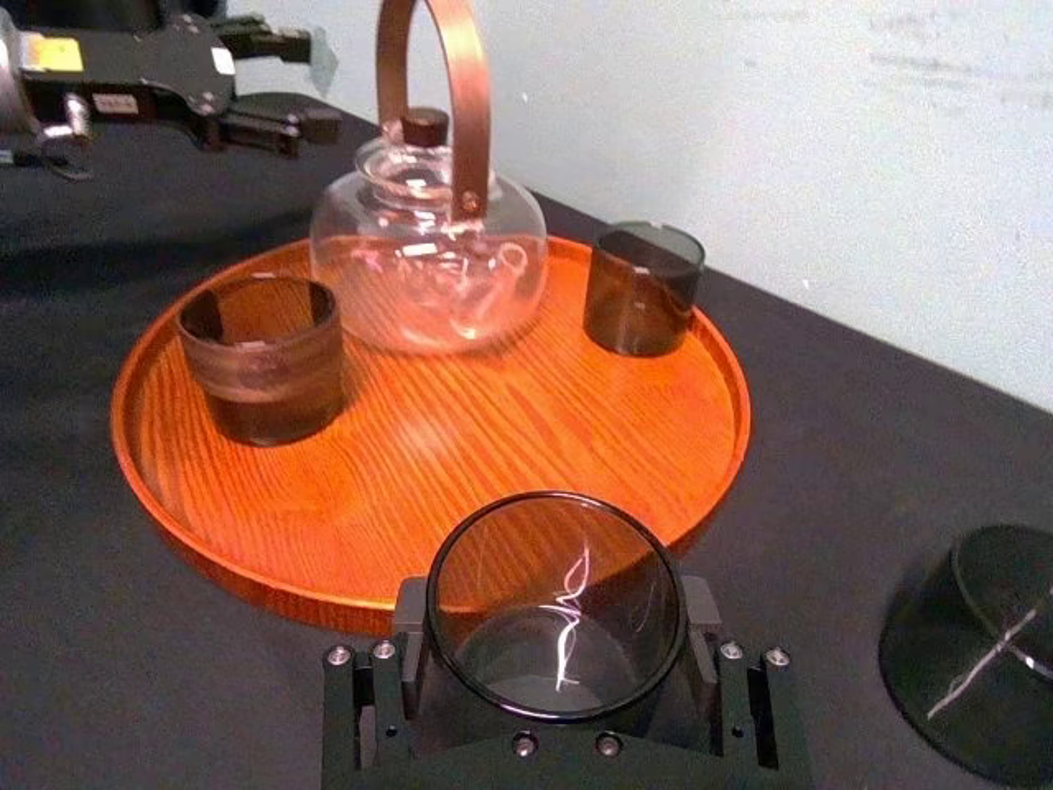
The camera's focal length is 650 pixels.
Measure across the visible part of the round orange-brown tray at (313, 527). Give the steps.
Physical size ≈ 29.3 cm
Opposite edges: (131, 485), (745, 395)
Size in the image = sqrt((745 - 131)^2 + (485 - 395)^2) = 621 px
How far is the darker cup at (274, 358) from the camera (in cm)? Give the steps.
Physical size ≈ 6.4 cm
Opposite edges: (196, 378), (341, 341)
Size in the image = sqrt((341 - 196)^2 + (378 - 341)^2) = 150 px
Distance = focal length * physical size / size in the image = 650 * 6.4 / 150 = 27.7 cm
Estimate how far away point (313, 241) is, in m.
0.368
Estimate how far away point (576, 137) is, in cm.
55.7
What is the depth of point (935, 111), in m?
0.371
